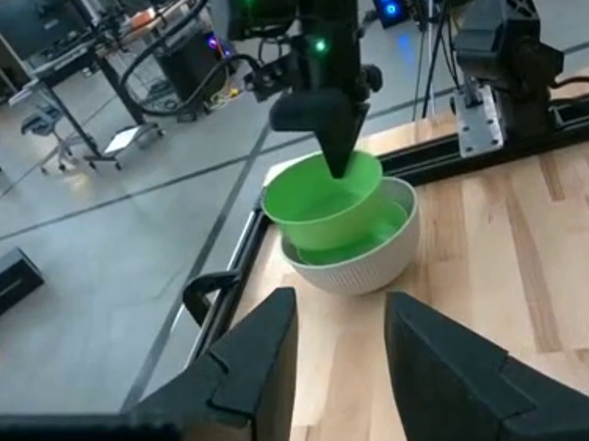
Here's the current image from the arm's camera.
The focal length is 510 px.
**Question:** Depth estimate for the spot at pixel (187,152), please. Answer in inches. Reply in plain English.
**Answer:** The depth of the spot at pixel (187,152) is 164.3 inches.

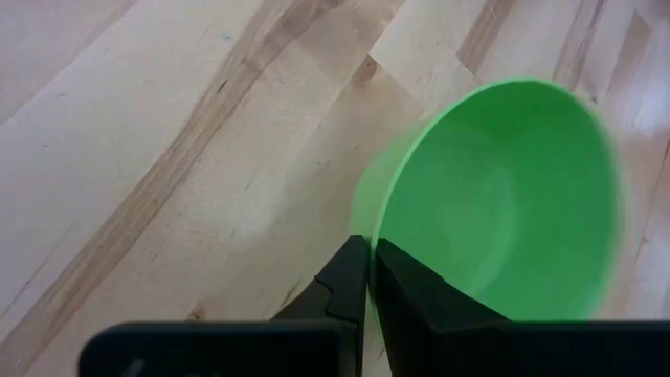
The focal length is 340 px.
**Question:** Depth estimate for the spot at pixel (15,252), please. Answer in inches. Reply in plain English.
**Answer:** The depth of the spot at pixel (15,252) is 4.4 inches.

